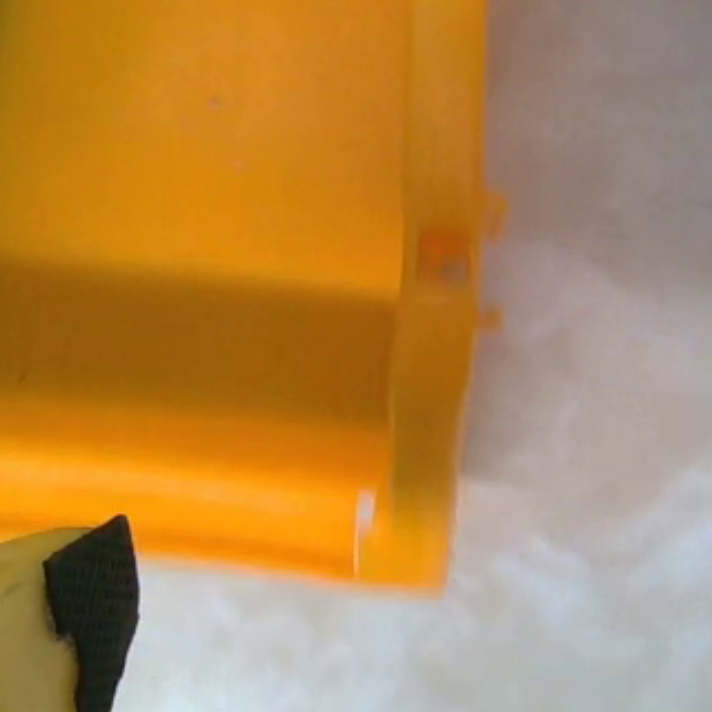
the orange bin near (134,210) ahead of fingertips along the gripper's pointing direction - 10.2 cm
the orange bin near (134,210) lateral side relative to the gripper - Left
